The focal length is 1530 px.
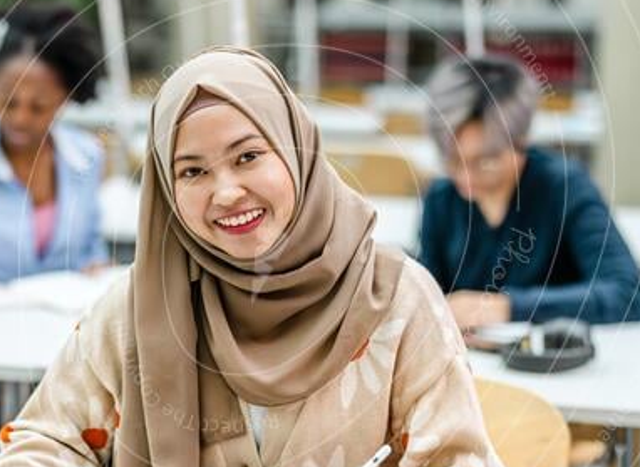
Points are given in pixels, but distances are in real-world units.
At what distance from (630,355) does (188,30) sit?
21.4 feet

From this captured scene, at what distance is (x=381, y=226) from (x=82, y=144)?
2.63 feet

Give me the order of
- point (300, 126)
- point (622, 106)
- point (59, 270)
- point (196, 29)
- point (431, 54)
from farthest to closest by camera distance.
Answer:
point (431, 54), point (196, 29), point (622, 106), point (59, 270), point (300, 126)

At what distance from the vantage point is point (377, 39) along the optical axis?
11439 millimetres

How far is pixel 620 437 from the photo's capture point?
7.92 feet

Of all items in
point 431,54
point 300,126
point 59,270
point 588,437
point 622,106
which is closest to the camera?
point 300,126

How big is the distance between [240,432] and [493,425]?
37 cm

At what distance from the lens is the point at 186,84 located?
1632mm

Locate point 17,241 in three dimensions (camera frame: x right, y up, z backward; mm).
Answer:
(-656, -18, -3302)

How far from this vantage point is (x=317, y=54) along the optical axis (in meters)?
10.4

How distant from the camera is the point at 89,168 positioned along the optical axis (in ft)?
11.6

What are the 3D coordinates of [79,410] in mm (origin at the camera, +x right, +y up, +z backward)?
(-282, -208, -1776)

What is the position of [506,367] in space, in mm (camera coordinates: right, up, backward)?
(312, -224, -2559)

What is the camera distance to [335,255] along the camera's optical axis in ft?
5.50

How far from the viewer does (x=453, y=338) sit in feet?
5.78

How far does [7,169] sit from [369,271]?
5.85 ft

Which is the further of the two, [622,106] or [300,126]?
[622,106]

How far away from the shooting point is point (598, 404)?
7.76 feet

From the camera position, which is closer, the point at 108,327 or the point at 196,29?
the point at 108,327

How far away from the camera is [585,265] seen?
2.96 metres

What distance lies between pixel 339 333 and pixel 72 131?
2.22 meters

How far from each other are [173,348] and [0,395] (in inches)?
44.8

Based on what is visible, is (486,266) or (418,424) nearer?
(418,424)
